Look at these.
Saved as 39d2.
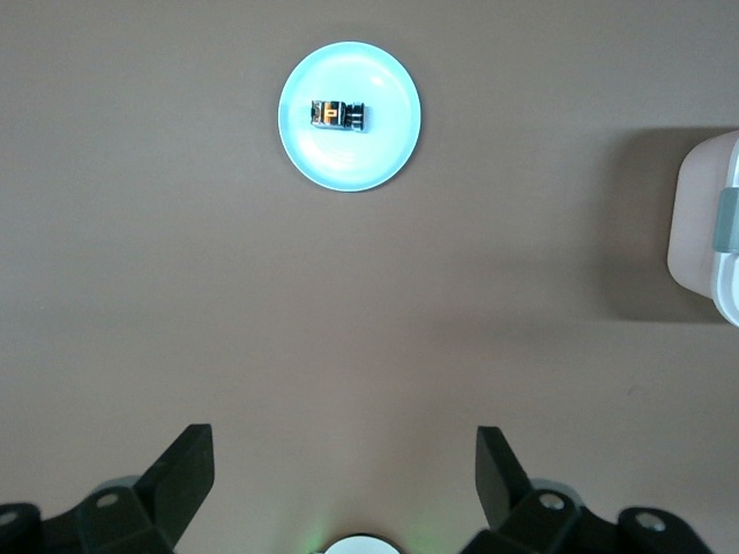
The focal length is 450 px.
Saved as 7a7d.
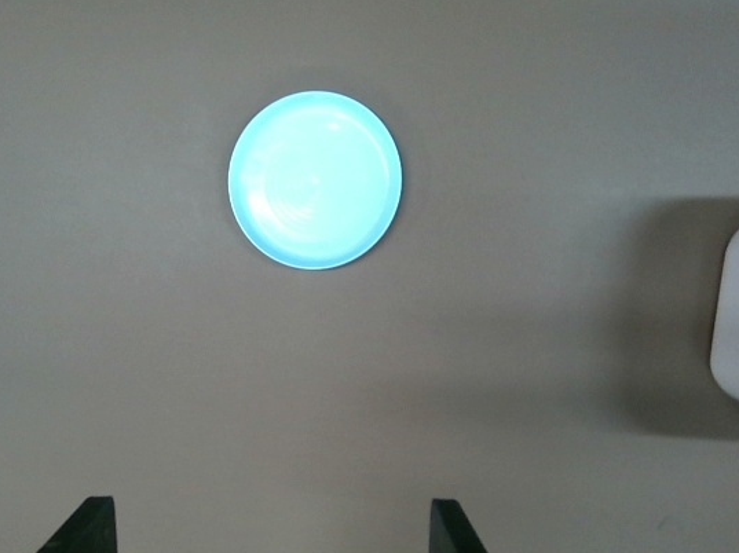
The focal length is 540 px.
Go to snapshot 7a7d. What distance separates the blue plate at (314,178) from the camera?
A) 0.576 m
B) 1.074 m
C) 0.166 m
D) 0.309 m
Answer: A
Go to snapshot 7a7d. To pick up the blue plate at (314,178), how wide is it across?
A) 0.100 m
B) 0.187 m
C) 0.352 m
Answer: B
